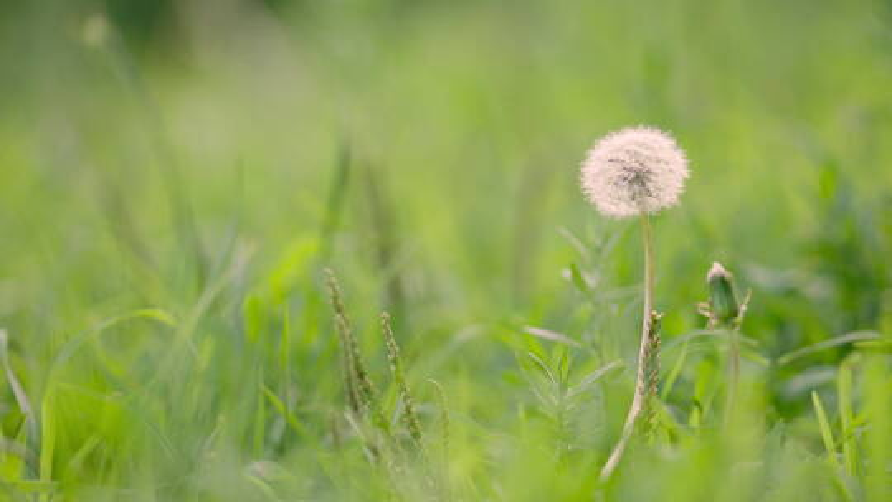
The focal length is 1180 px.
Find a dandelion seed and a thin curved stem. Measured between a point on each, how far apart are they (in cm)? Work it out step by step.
Dandelion seed: at (635, 172), depth ≈ 47.4 cm
Thin curved stem: at (643, 354), depth ≈ 45.2 cm
Gap in the image plane ≈ 7.1 cm
Depth gap = 47.4 - 45.2 = 2.2 cm
Distance = √(gap in the image plane² + depth gap²) = √(7.1² + 2.2²) = 7.4 cm
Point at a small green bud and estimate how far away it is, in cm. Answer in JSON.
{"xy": [722, 294], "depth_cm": 44.9}
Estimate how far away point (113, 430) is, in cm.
56.6
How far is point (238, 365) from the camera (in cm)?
61.1
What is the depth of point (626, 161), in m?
0.48
